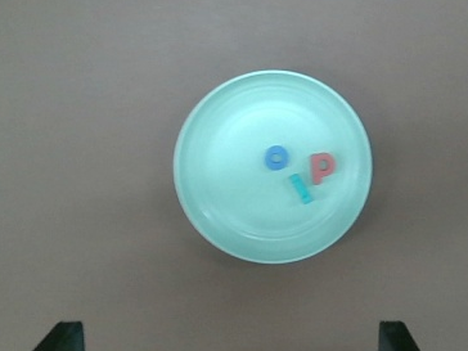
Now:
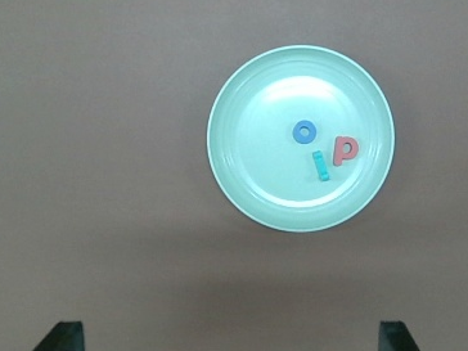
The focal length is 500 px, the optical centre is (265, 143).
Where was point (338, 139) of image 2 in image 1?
[313, 157]
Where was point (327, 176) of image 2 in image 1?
[310, 197]
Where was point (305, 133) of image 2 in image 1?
[277, 158]
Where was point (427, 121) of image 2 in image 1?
[400, 117]
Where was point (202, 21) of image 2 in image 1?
[144, 67]
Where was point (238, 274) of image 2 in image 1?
[243, 312]
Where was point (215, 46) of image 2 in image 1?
[164, 91]
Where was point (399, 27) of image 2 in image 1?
[350, 27]
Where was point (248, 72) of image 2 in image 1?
[204, 112]
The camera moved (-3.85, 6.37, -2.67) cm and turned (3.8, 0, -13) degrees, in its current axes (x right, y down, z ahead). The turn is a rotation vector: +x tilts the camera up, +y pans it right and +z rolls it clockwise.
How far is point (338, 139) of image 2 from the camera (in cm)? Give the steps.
Same point in image 1: (313, 157)
Lens distortion: small
Corrected for the turn = (313, 157) rotated by (-3.8, 0, 13) degrees = (305, 201)
Shift in y = 201 - 139 = 62 px
Pixels from centre = 201 - 143 = 58 px
Depth = (focal length * move down - pixels from centre * move ahead) / shift = (500 * 6.37 - 58 * (-2.67)) / 62 = (3185 - (-154.86)) / 62 = 3339.86 / 62 = 53.9 cm
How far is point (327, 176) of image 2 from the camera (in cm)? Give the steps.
Same point in image 1: (310, 197)
Lens distortion: small
Corrected for the turn = (310, 197) rotated by (-3.8, 0, 13) degrees = (293, 239)
Shift in y = 239 - 176 = 63 px
Pixels from centre = 239 - 143 = 96 px
Depth = (focal length * move down - pixels from centre * move ahead) / shift = (500 * 6.37 - 96 * (-2.67)) / 63 = (3185 - (-256.32)) / 63 = 3441.32 / 63 = 54.6 cm
